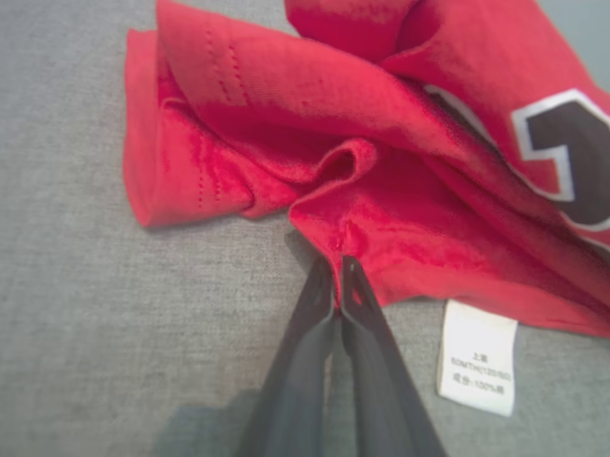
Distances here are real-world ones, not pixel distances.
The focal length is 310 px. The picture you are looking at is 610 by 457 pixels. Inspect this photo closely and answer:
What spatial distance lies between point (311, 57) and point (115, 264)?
0.262 feet

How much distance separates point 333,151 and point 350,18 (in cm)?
3.4

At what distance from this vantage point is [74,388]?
7.9cm

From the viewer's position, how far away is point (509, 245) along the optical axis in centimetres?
10.6

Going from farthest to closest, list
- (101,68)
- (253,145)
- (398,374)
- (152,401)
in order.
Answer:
(101,68) → (253,145) → (152,401) → (398,374)

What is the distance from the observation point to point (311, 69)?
8.2 centimetres

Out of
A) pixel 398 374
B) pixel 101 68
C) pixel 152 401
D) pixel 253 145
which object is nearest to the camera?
pixel 398 374

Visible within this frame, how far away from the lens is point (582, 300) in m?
0.104

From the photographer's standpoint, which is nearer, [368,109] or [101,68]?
[368,109]

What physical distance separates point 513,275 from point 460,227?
0.027m

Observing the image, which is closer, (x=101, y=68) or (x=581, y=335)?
(x=581, y=335)

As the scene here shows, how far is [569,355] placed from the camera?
0.103 meters

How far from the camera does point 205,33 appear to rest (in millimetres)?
81

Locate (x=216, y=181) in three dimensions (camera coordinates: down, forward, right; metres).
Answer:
(-0.014, 0.100, -0.027)

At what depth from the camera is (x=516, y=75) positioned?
6.9 cm

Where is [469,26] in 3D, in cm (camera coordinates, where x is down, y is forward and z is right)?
(-4.8, 7.1, 3.9)

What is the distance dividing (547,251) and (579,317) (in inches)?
1.38

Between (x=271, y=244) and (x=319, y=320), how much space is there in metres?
0.039

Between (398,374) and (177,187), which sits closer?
(398,374)

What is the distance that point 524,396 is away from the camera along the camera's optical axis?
0.094 metres

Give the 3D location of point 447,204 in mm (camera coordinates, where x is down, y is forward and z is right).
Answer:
(-9, 108, 52)

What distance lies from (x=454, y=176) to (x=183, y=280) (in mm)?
90

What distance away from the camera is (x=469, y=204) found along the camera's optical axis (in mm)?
100
